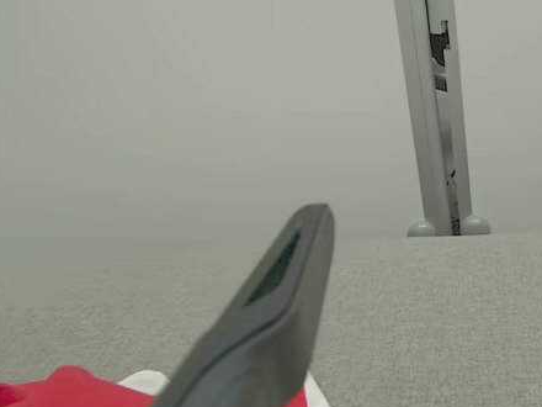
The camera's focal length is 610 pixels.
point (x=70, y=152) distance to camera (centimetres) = 93
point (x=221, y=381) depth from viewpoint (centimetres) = 8
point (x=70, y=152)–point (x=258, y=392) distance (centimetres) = 90
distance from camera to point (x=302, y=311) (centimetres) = 9
